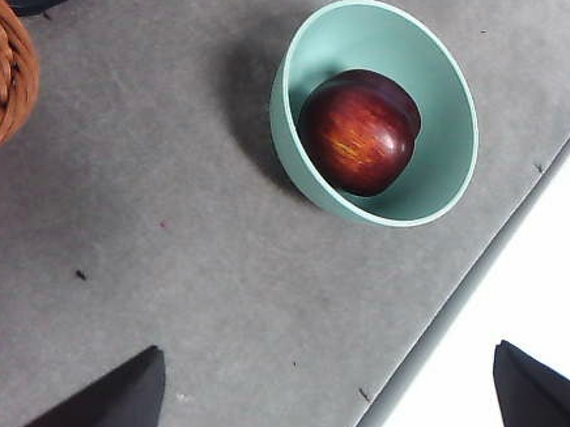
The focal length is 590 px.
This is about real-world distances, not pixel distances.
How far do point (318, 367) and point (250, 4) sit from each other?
20.6cm

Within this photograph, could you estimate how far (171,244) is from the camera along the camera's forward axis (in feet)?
0.960

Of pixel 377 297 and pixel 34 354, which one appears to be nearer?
pixel 34 354

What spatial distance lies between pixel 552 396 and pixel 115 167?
236 millimetres

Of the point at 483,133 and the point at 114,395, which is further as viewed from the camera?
the point at 483,133

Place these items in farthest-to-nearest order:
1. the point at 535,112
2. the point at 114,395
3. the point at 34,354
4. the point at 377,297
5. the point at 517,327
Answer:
the point at 535,112
the point at 517,327
the point at 377,297
the point at 34,354
the point at 114,395

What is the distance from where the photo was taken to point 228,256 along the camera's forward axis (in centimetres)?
30.4

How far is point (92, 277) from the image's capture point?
0.898ft

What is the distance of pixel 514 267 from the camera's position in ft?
1.280

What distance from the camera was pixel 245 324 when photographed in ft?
0.986

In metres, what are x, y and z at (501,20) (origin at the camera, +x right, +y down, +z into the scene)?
(0.162, -0.146, 0.438)

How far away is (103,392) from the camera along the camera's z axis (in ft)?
0.336

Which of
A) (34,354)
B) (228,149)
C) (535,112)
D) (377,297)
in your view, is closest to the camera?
(34,354)

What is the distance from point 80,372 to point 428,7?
1.036ft

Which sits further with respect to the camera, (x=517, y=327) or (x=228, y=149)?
(x=517, y=327)

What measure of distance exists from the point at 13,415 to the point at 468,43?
0.356m

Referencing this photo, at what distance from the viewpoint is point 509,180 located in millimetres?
406

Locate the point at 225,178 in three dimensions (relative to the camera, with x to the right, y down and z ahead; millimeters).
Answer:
(-31, -18, 312)

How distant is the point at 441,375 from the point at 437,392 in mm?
10

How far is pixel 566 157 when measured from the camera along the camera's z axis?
43.9cm

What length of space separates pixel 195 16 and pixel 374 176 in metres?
0.130

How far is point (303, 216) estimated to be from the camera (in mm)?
328

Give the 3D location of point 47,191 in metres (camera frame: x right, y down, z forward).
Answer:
(-0.104, -0.010, 0.273)
